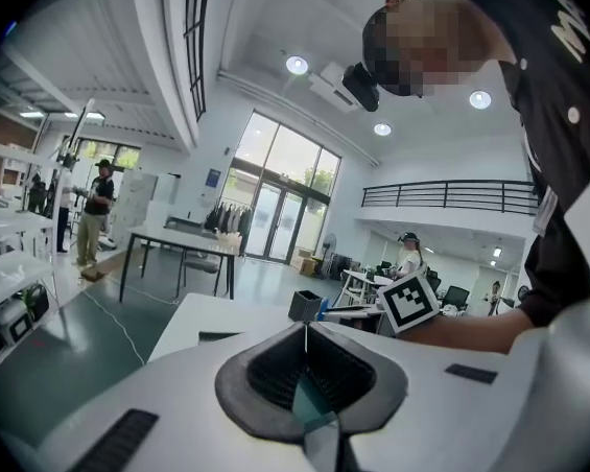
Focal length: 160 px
Pick the farther one: the surface at (310,136) or the black container at pixel (304,305). the surface at (310,136)
How far back from the lens is the surface at (237,240) in meters? No need to be exact. 4.3 m
depth from camera for the surface at (222,109)
Use meters. No need to be exact. 3.5 m
Could you check which is nearer to the camera, the surface at (220,163) or the surface at (375,174)? the surface at (220,163)
The surface at (437,150): less than 1.5 m from camera? (yes/no) no
Give me the range from the camera to the surface at (272,261). Use meters. No need to be exact. 5.0 m
